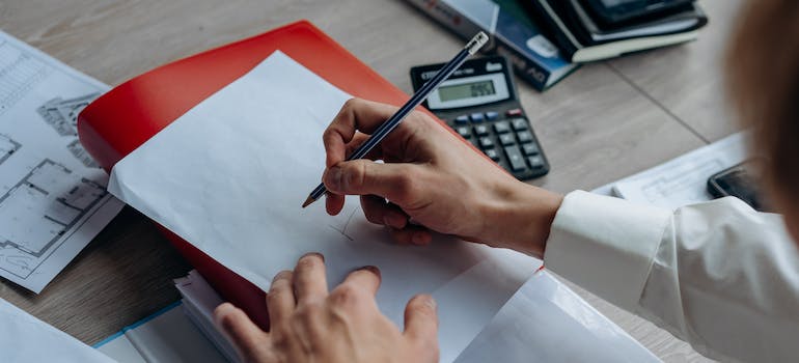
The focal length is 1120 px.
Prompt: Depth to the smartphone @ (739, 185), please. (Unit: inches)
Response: Somewhere near 38.4 in.

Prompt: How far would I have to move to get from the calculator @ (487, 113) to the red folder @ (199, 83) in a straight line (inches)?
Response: Approximately 9.8 in.

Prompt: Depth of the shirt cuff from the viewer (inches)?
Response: I'd estimate 33.2 in.

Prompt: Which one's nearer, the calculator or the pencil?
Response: The closer one is the pencil.

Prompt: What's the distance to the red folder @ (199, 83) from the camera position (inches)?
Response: Maybe 36.1 in.

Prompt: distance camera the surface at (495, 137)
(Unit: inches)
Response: The depth is 38.1 in.

